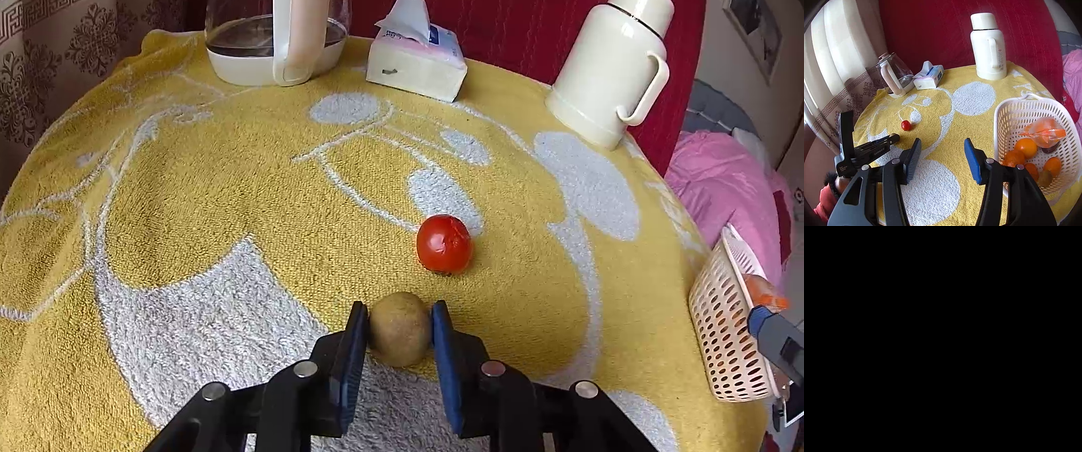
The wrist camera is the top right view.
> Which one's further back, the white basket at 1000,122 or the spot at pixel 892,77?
spot at pixel 892,77
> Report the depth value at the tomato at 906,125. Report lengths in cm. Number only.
27.4
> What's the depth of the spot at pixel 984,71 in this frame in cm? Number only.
33.9
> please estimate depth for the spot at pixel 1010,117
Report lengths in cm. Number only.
17.0
